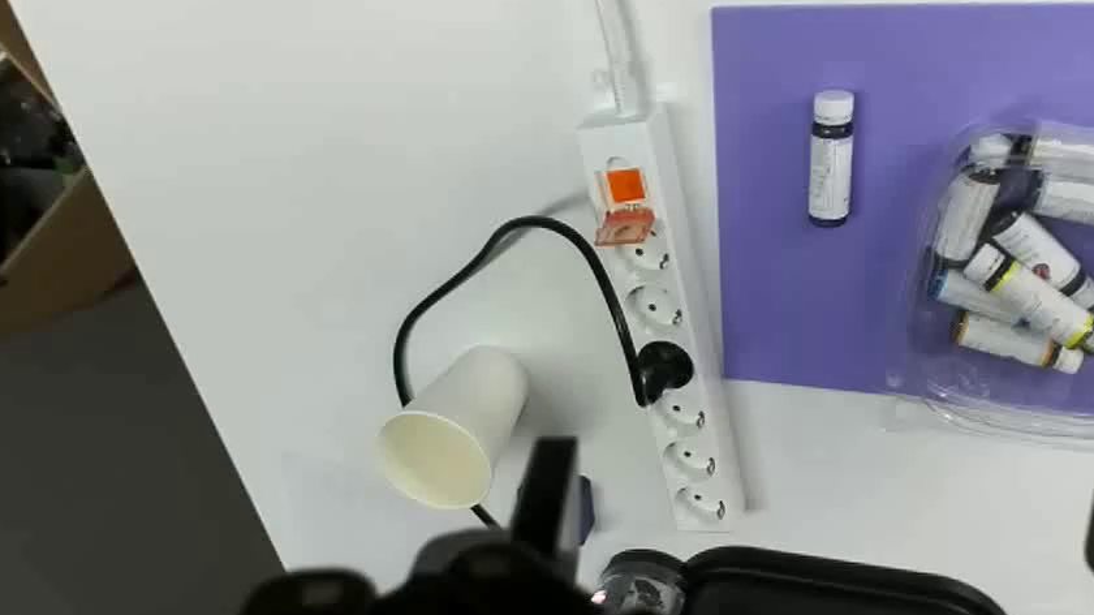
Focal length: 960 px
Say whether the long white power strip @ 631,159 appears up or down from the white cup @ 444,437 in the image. up
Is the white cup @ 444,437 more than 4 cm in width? yep
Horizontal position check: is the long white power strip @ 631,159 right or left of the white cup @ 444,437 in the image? right
